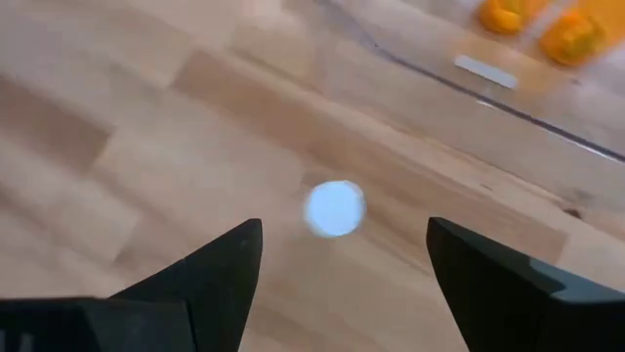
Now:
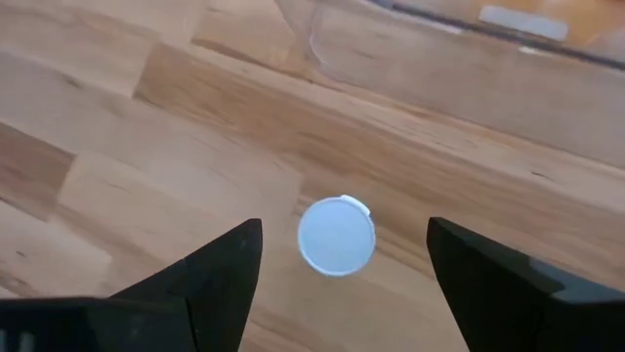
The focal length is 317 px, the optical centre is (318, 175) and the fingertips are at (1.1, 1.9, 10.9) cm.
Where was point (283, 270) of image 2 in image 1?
[285, 241]
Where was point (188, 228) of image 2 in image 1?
[206, 201]
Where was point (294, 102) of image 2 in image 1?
[307, 110]
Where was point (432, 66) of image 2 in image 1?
[415, 96]
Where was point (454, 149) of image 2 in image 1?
[426, 161]
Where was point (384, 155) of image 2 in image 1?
[373, 160]
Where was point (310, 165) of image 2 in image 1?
[312, 161]
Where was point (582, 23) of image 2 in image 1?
[529, 79]
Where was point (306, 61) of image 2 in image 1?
[320, 78]
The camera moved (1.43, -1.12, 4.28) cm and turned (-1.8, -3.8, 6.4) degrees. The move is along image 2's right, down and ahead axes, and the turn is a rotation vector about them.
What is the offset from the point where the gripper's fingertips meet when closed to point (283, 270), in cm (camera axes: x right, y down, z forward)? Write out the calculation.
In image 1: (285, 241)
Lens distortion: small
Without the rotation = (285, 241) rotated by (1.8, 3.8, -6.4) degrees = (313, 233)
Parallax in y = 233 - 270 = -37 px
Pixels from centre = 233 - 175 = 58 px
Depth = (focal length * move down - pixels from centre * move ahead) / parallax = (317 * (-1.12) - 58 * 4.28) / (-37) = (-355.04 - 248.24) / (-37) = -603.28 / (-37) = 16.3 cm
Right of the camera = (x - centre x) * depth / focal length = (283 - 318) * 16.3 / 317 = -1.8 cm
Down from the camera = (y - centre y) * depth / focal length = (270 - 175) * 16.3 / 317 = 4.9 cm
From the fingertips = (right, down, depth) - fingertips = (-1.8, 4.9, 16.3) - (1.1, 1.9, 10.9) = (-2.9, 3.0, 5.4) cm
Between the fingers? no
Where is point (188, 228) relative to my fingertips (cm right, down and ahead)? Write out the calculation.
In image 1: (206, 201)
Lens distortion: small
Without the rotation = (206, 201) rotated by (1.8, 3.8, -6.4) degrees = (232, 201)
Parallax in x = 232 - 188 = 44 px
Pixels from centre = 232 - 318 = -86 px
Depth = (focal length * move right - pixels from centre * move ahead) / parallax = (317 * 1.43 - (-86) * 4.28) / 44 = (453.31 - (-368.08)) / 44 = 821.39 / 44 = 18.7 cm
Right of the camera = (x - centre x) * depth / focal length = (188 - 318) * 18.7 / 317 = -7.7 cm
Down from the camera = (y - centre y) * depth / focal length = (228 - 175) * 18.7 / 317 = 3.1 cm
From the fingertips = (right, down, depth) - fingertips = (-7.7, 3.1, 18.7) - (1.1, 1.9, 10.9) = (-8.8, 1.2, 7.8) cm
Between the fingers? no
